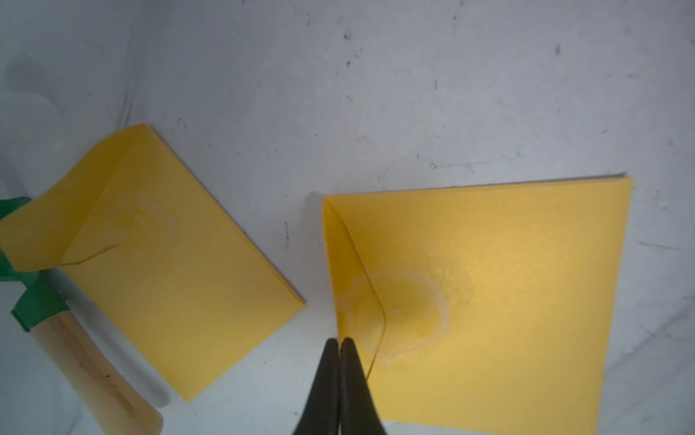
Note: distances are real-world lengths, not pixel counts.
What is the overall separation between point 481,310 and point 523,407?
49mm

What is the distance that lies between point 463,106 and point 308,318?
11.1 centimetres

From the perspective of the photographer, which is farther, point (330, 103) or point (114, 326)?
point (114, 326)

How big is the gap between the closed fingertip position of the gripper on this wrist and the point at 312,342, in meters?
0.036

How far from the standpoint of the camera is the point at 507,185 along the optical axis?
0.300ft

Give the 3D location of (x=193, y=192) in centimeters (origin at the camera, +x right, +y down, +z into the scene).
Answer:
(-7.1, -1.0, 11.7)

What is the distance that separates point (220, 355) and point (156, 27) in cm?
15.4

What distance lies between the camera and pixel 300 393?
0.136 meters

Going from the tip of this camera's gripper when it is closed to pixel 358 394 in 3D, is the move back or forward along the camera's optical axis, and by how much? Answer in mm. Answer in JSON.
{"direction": "back", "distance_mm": 28}

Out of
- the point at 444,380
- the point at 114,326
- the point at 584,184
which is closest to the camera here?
the point at 584,184

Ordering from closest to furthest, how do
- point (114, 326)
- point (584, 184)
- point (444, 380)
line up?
1. point (584, 184)
2. point (444, 380)
3. point (114, 326)

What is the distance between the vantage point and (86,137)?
12.2cm

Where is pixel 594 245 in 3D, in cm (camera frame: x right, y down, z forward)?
(9.3, 1.1, 9.0)

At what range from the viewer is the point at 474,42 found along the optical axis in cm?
8.3

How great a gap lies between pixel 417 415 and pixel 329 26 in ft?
0.550

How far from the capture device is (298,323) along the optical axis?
0.125 m

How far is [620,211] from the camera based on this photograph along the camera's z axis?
0.086 metres

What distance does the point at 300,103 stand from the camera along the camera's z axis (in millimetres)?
99

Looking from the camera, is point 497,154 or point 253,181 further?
point 253,181

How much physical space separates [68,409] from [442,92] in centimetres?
31.5

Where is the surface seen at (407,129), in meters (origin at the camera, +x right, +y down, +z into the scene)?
(0.025, -0.030, 0.094)

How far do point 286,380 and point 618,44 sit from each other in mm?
190

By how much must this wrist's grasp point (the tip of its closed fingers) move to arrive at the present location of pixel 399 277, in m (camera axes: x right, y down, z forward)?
(0.025, -0.024, 0.012)

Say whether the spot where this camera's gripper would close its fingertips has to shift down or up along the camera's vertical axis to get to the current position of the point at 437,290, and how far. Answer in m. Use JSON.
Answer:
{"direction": "up", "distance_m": 0.020}

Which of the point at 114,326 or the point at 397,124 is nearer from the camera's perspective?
the point at 397,124

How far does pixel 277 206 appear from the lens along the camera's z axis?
112 millimetres

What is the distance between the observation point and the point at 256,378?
139 millimetres
